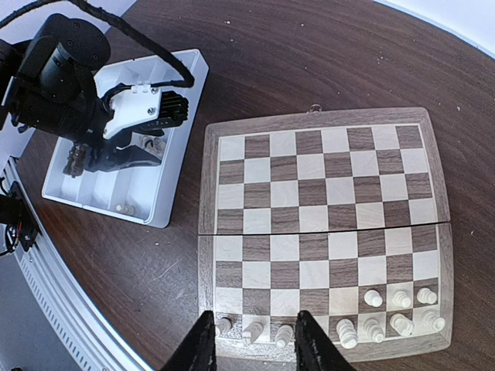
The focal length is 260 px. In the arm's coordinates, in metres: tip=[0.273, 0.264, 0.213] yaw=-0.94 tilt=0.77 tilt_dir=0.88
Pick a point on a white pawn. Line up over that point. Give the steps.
White pawn: pixel (427, 297)
Spot straight below the gripper: (296, 289)
Error right in the image ~ 0.135 m
Error up in the image ~ -0.022 m
Image right, in the arm's axes = (cos(yaw), sin(yaw)) = (cos(-0.94), sin(-0.94)) = (0.590, -0.808)
Image up, in the arm's axes = (-sin(yaw), cos(yaw)) = (0.808, 0.590)
Move = error right * image right + error up * image up = 0.135 * (0.590, -0.808) + (-0.022) * (0.808, 0.590) = (0.062, -0.122) m
Goal = tip + move = (0.273, 0.264) + (0.062, -0.122) = (0.335, 0.142) m
Distance to move = sqrt(0.062**2 + (-0.122)**2) = 0.137 m
Already lined up (within 0.02 m)? 0.137 >= 0.02, so no
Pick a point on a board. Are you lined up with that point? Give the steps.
Board: pixel (323, 206)
Spot straight below the gripper: (296, 289)
Error right in the image ~ 0.033 m
Error up in the image ~ 0.085 m
Image right, in the arm's axes = (cos(yaw), sin(yaw)) = (cos(-0.94), sin(-0.94)) = (0.590, -0.808)
Image up, in the arm's axes = (-sin(yaw), cos(yaw)) = (0.808, 0.590)
Move = error right * image right + error up * image up = 0.033 * (0.590, -0.808) + 0.085 * (0.808, 0.590) = (0.088, 0.023) m
Goal = tip + move = (0.273, 0.264) + (0.088, 0.023) = (0.361, 0.287) m
Distance to move = sqrt(0.088**2 + 0.023**2) = 0.091 m
Lined up (within 0.02 m)? 0.091 >= 0.02, so no
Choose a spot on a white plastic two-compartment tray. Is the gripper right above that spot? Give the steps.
White plastic two-compartment tray: pixel (145, 188)
Spot straight below the gripper: (296, 289)
Error right in the image ~ -0.208 m
Error up in the image ~ 0.133 m
Image right, in the arm's axes = (cos(yaw), sin(yaw)) = (cos(-0.94), sin(-0.94)) = (0.590, -0.808)
Image up, in the arm's axes = (-sin(yaw), cos(yaw)) = (0.808, 0.590)
Move = error right * image right + error up * image up = -0.208 * (0.590, -0.808) + 0.133 * (0.808, 0.590) = (-0.015, 0.247) m
Goal = tip + move = (0.273, 0.264) + (-0.015, 0.247) = (0.258, 0.511) m
Distance to move = sqrt((-0.015)**2 + 0.247**2) = 0.247 m
Lined up (within 0.02 m)? 0.247 >= 0.02, so no
